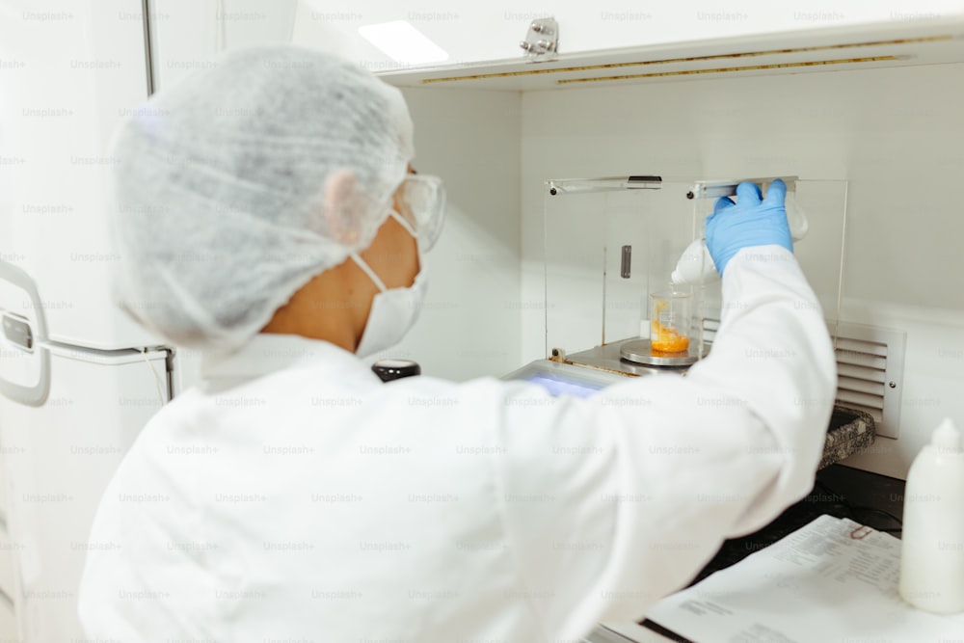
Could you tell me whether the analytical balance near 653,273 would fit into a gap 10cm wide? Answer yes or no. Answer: no
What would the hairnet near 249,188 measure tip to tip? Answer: 26.0cm
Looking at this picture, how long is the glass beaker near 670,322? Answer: 7.4cm
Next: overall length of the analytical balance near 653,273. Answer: 49.2cm
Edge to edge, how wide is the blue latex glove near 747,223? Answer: 8.9cm
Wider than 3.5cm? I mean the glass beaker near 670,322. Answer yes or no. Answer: yes
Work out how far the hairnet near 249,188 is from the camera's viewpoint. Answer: 96.8cm
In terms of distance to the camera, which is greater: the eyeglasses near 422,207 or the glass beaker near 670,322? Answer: the glass beaker
